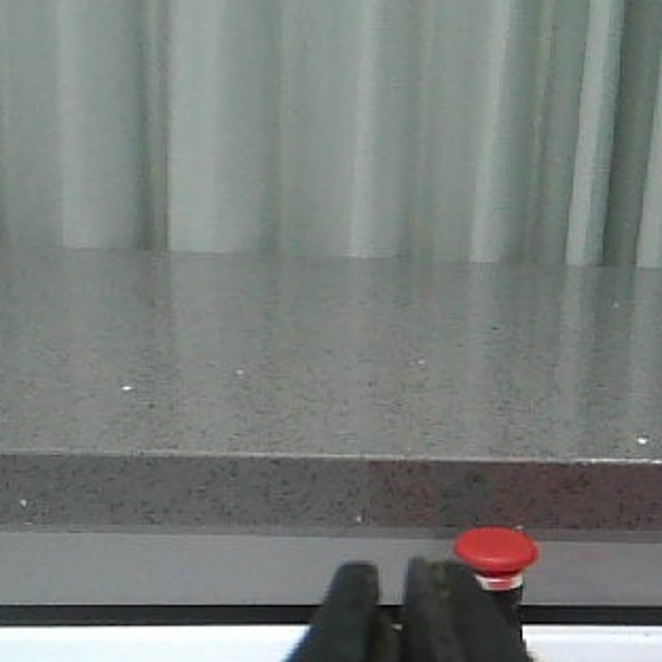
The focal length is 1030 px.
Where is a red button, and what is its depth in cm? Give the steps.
Location: (489, 548)
Endpoints: (455, 550), (538, 550)
Apparent span = 538 - 455 = 83 px
Actual span ≈ 3.8 cm
Depth = focal length · actual span / apparent span = 1030 · 3.8 / 83 = 47.2 cm
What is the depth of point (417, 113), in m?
0.999
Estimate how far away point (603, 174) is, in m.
1.001
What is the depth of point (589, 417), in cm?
60.7
